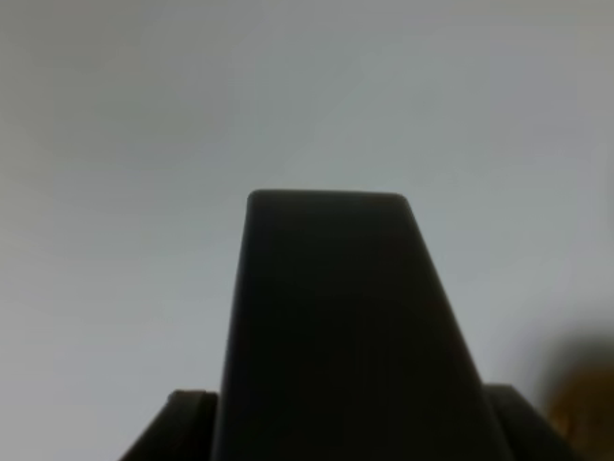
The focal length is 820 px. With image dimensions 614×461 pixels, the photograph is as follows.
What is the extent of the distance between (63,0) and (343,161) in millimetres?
97

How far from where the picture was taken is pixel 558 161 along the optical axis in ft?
0.93

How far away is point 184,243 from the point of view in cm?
26.2

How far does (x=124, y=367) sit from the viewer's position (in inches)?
10.49

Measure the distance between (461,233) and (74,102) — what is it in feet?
0.43

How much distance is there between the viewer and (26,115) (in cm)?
24.4

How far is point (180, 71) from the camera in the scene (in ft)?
0.82

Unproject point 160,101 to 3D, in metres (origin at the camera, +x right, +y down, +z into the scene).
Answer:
(-0.044, -0.039, 0.251)

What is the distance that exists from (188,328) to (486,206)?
10.7 cm

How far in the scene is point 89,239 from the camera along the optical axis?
10.08 inches

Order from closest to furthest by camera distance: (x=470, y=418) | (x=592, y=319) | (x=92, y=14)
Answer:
(x=470, y=418)
(x=92, y=14)
(x=592, y=319)

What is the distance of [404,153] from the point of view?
272mm

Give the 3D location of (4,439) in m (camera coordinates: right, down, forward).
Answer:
(-0.093, 0.065, 0.262)

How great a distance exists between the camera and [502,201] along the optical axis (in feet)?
0.91

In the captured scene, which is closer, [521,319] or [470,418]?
[470,418]

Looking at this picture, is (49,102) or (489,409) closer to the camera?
(489,409)

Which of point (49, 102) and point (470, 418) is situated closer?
point (470, 418)

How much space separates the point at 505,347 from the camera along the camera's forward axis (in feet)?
0.94

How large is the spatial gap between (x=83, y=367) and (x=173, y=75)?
95 millimetres

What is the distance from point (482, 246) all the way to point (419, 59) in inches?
2.60

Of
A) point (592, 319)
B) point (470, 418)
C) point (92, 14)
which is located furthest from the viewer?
point (592, 319)

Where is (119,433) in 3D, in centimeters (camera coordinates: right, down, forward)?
(-6.0, 6.5, 26.9)
